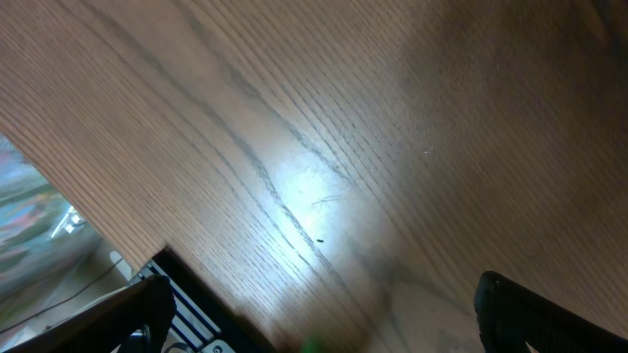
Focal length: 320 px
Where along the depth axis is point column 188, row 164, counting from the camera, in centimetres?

Depth: 29.9 cm.

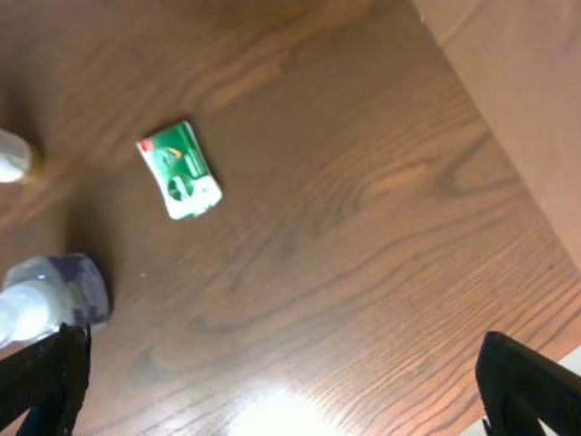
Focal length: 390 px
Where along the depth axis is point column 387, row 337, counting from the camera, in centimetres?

Depth: 43.5 cm.

